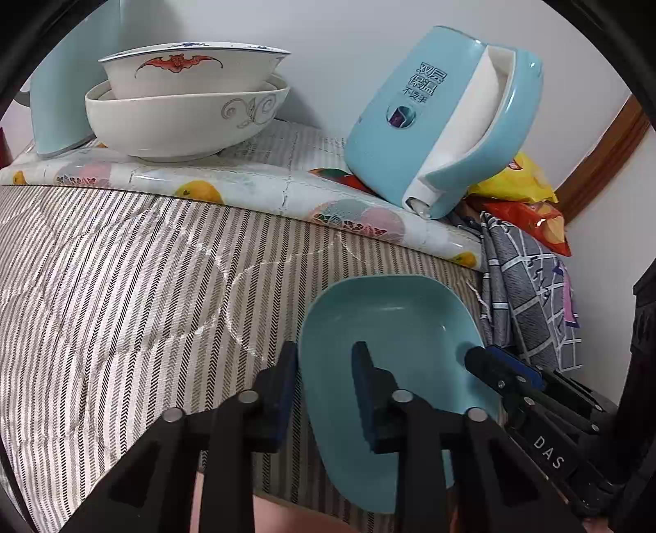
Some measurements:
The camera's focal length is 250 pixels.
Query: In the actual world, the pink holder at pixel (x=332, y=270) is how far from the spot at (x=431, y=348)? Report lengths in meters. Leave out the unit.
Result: Can't see any pink holder
